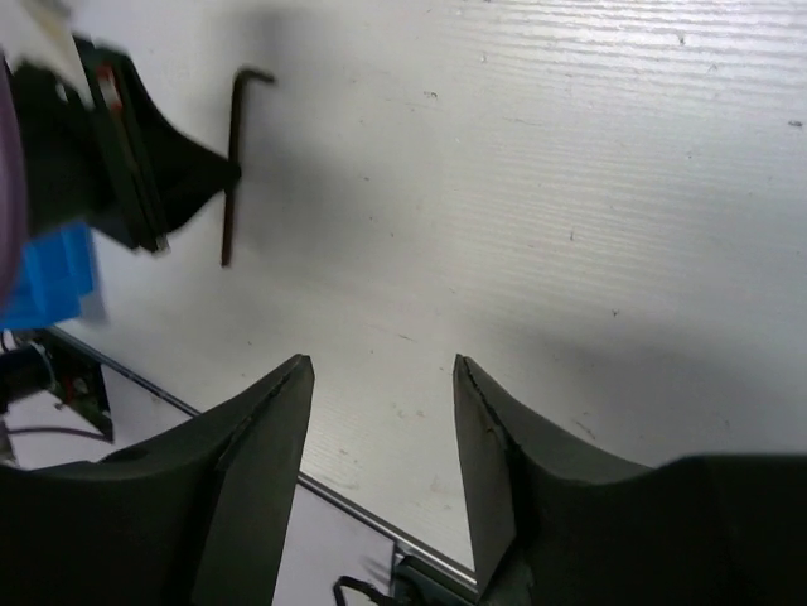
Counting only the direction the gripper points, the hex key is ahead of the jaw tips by 226mm.
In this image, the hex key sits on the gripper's left.
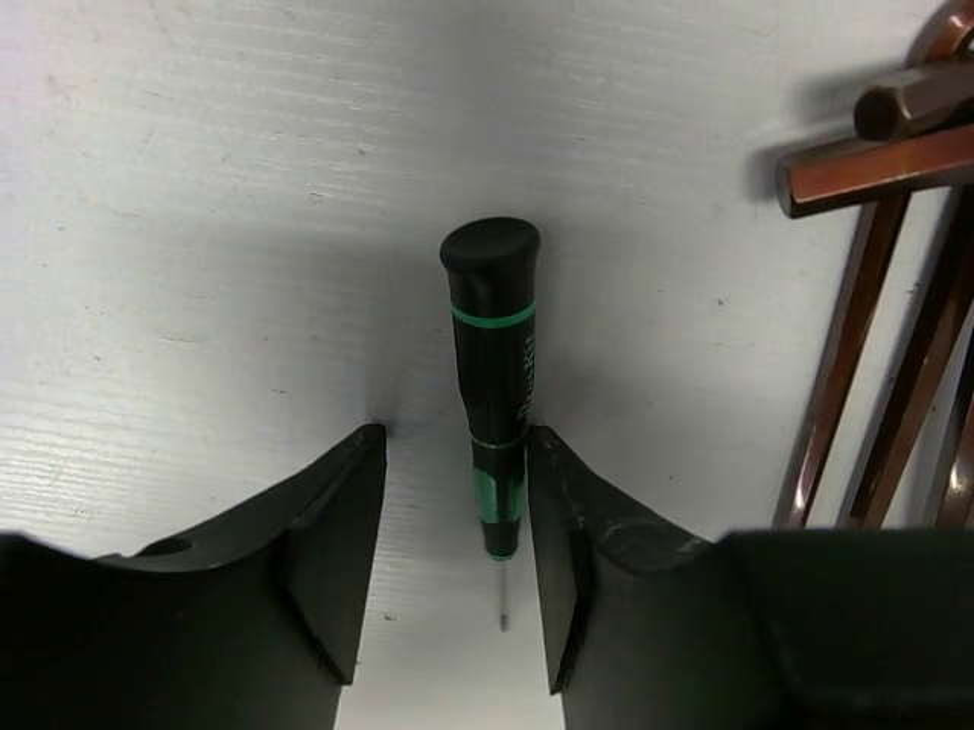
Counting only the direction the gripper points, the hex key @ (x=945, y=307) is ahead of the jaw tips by 6mm.
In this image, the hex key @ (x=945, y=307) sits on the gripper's right.
